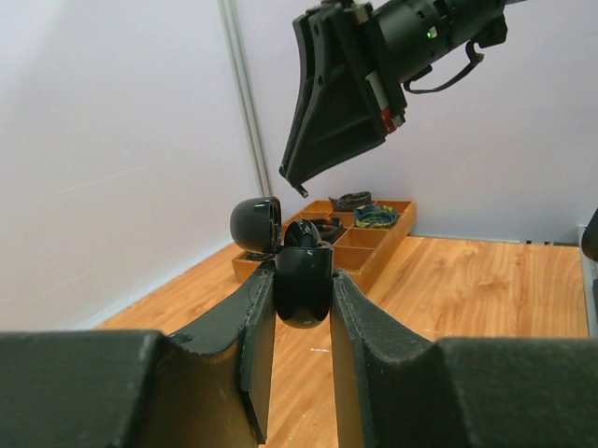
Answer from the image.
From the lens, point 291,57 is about 864 mm away.
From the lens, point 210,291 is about 694 mm away.
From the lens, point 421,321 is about 506 mm away.
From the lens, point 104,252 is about 680 mm away.
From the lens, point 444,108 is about 734 mm away.
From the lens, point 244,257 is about 693 mm away.
